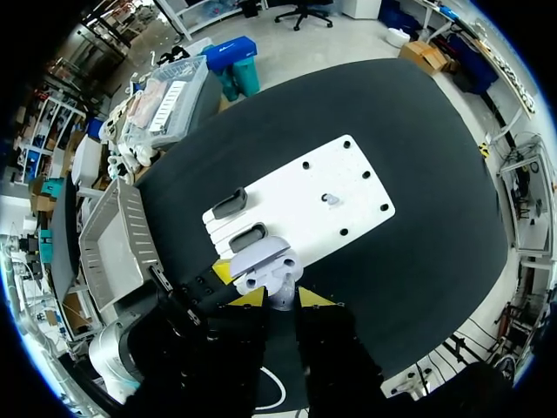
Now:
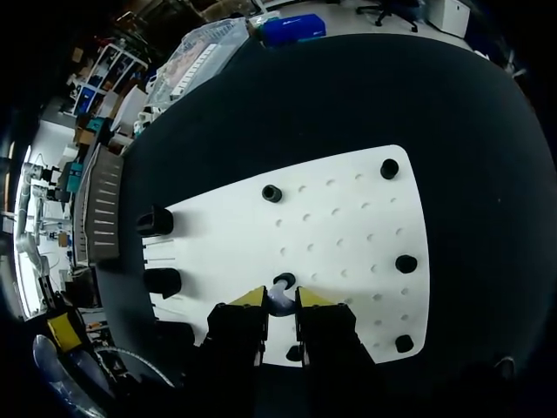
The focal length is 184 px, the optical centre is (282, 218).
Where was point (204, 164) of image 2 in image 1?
[252, 164]
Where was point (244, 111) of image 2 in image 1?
[267, 132]
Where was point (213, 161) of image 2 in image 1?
[258, 161]
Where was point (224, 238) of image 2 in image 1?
[286, 194]
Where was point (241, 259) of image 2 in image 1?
[299, 199]
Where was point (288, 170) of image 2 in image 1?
[307, 155]
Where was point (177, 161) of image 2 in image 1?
[225, 168]
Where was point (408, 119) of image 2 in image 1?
[348, 121]
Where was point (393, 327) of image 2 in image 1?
[376, 203]
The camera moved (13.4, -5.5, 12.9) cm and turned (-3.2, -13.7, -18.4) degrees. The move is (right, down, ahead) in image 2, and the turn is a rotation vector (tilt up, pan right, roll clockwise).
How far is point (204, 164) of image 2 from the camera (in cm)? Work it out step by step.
Same point in image 1: (252, 164)
Lens distortion: too large to triangulate
Depth by eye ≈ 17.0 cm
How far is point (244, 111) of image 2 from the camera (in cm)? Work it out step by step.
Same point in image 1: (267, 132)
Lens distortion: too large to triangulate
Depth by eye ≈ 15.9 cm
